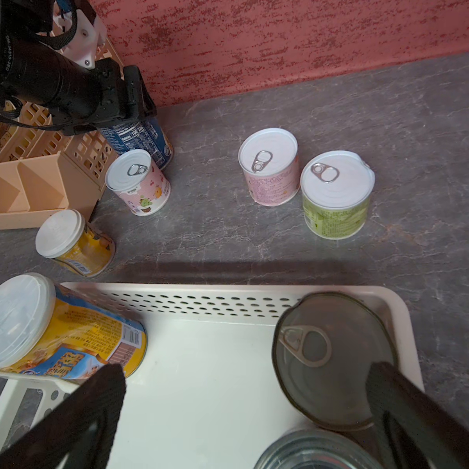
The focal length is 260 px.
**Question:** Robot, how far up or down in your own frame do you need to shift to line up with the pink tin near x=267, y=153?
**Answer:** Should be 2.0 centimetres up.

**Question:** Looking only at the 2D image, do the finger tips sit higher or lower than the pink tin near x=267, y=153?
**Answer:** In the 2D image, the finger tips appear lower than the pink tin near x=267, y=153.

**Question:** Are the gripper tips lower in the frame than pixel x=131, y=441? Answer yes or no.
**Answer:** No.

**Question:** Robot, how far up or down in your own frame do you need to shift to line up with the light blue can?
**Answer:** Should be 2.8 centimetres up.

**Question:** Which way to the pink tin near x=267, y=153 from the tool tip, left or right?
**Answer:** Easy: right.

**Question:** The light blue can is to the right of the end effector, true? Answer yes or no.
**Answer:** No.

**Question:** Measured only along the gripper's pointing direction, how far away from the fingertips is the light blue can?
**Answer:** 35.7 centimetres from the fingertips.

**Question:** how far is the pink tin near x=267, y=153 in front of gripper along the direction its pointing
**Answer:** The pink tin near x=267, y=153: 27.5 centimetres.

